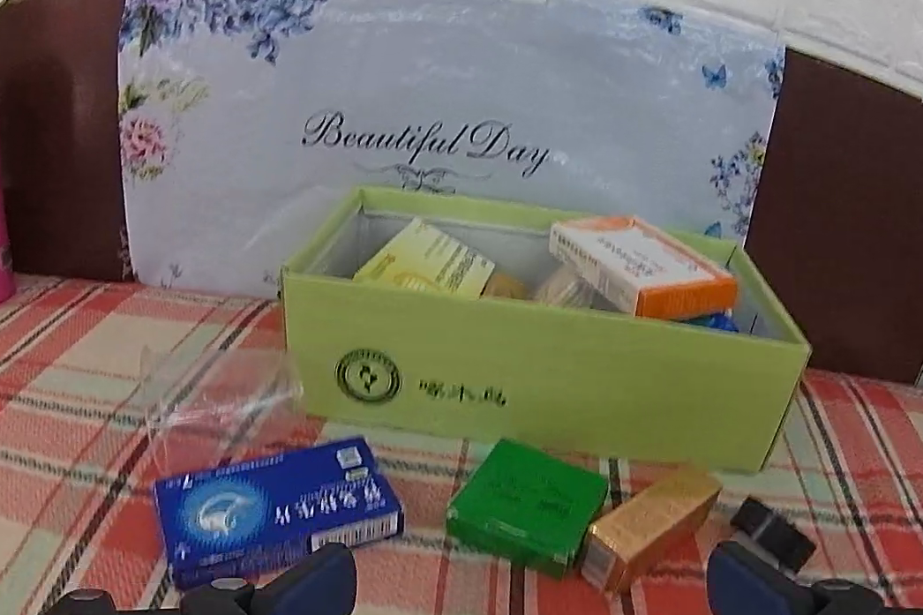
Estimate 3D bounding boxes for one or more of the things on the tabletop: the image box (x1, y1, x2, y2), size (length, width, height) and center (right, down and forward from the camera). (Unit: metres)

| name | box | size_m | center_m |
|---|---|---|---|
| blue box | [153, 438, 404, 589] | [0.105, 0.056, 0.019] | [-0.086, 0.093, 0.277] |
| brown box | [581, 467, 722, 593] | [0.077, 0.028, 0.028] | [0.087, 0.105, 0.280] |
| green box | [446, 439, 608, 577] | [0.058, 0.057, 0.019] | [0.030, 0.097, 0.294] |

